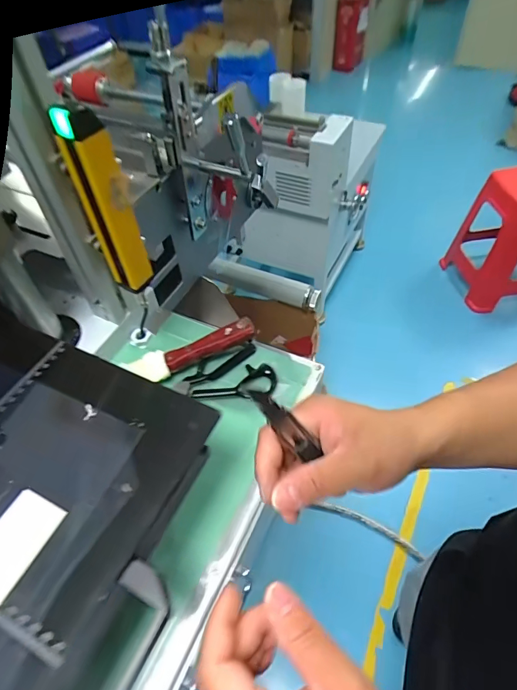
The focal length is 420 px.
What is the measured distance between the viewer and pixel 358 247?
2.147 metres

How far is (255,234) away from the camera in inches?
67.86

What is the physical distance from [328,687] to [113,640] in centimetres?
20.8

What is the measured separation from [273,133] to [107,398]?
1185 millimetres

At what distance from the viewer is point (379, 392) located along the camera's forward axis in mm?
2095

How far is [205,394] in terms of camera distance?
48.9 centimetres

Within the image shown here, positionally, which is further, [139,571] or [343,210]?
[343,210]

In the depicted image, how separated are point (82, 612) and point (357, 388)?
190.5 cm

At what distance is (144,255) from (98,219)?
0.201 ft

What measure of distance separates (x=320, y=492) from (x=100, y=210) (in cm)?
31.0

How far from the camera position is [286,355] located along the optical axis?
1.732ft

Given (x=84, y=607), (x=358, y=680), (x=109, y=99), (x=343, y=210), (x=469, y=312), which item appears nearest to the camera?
(x=358, y=680)

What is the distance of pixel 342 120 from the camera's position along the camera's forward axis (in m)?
1.168

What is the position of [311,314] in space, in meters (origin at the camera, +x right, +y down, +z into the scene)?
(0.167, -0.097, 1.317)

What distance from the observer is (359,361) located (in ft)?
6.695

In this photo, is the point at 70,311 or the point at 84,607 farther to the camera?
the point at 70,311

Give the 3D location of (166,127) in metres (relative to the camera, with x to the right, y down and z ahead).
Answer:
(-0.120, -0.282, 0.544)

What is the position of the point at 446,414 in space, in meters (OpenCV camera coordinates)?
(0.139, 0.051, 0.310)

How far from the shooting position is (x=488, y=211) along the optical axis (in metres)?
1.900

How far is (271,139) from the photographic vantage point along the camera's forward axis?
1.304 m

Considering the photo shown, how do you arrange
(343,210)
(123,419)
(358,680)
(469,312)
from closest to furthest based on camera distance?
(358,680) → (123,419) → (343,210) → (469,312)

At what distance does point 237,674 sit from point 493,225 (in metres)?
2.258

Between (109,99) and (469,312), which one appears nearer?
(109,99)
